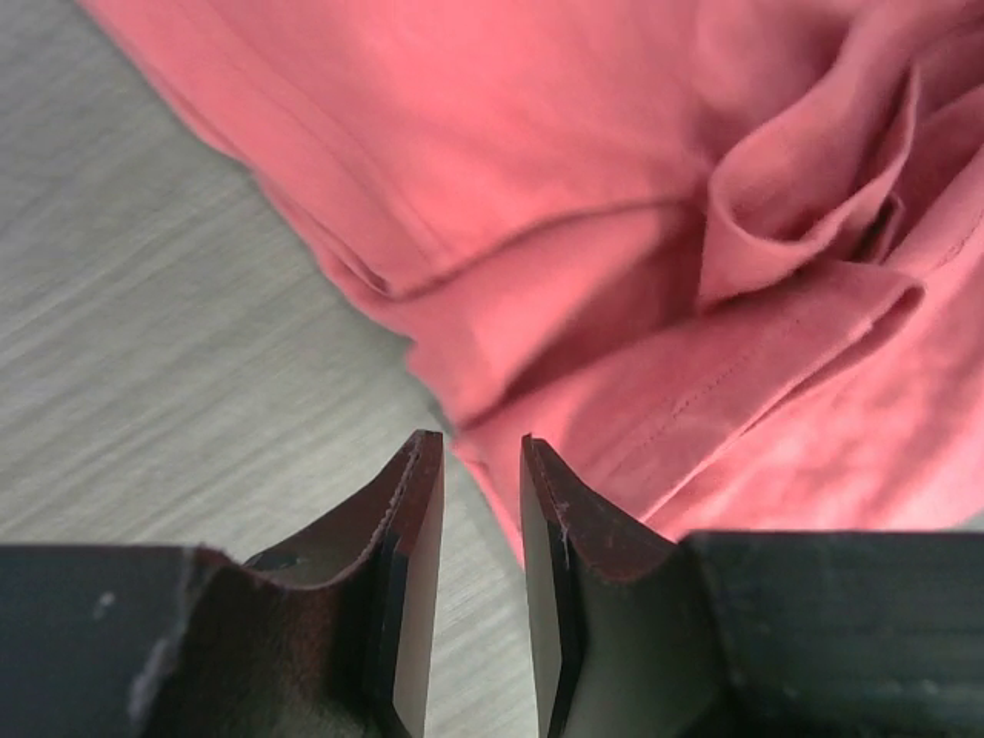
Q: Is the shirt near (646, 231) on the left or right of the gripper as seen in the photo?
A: right
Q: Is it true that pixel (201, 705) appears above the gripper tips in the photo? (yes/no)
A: no
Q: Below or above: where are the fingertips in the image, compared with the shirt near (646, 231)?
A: below
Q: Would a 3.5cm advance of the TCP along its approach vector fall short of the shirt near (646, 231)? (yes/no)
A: yes
